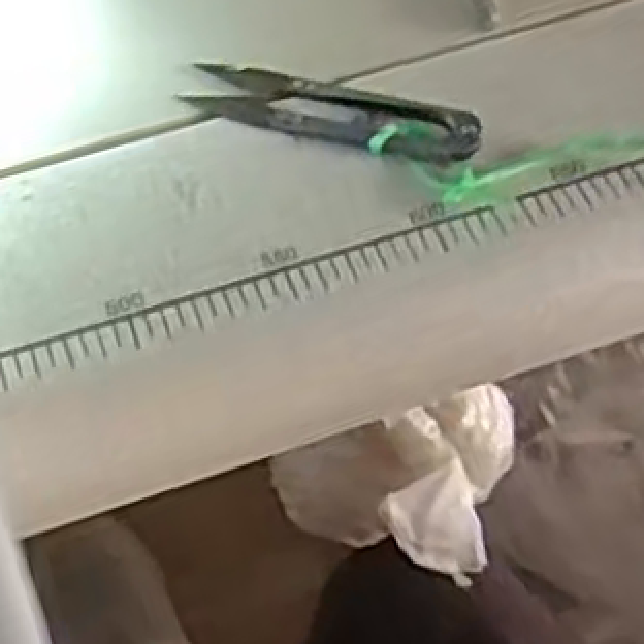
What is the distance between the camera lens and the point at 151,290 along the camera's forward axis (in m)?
0.388

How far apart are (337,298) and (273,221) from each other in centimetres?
3.4

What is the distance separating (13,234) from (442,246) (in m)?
0.134

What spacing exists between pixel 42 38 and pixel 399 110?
0.132 metres

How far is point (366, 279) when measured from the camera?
0.389m

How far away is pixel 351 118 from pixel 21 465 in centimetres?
15.2

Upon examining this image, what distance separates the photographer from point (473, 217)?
1.312ft

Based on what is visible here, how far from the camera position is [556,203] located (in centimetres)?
40.3

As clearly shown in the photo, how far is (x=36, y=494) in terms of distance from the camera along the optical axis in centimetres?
36.3

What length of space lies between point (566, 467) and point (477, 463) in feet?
1.113

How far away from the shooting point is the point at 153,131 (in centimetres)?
41.6

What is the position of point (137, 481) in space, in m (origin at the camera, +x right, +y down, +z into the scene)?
(-0.054, 0.046, 0.373)

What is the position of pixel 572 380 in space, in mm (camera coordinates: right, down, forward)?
(173, 39, 904)

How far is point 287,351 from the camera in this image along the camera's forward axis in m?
0.381

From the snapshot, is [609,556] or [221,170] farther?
[609,556]

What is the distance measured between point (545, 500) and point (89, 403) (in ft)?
1.848

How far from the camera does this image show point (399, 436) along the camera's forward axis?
0.558 m

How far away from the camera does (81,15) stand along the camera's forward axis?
44.5 centimetres

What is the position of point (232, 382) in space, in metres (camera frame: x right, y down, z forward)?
(-0.027, 0.018, 0.377)
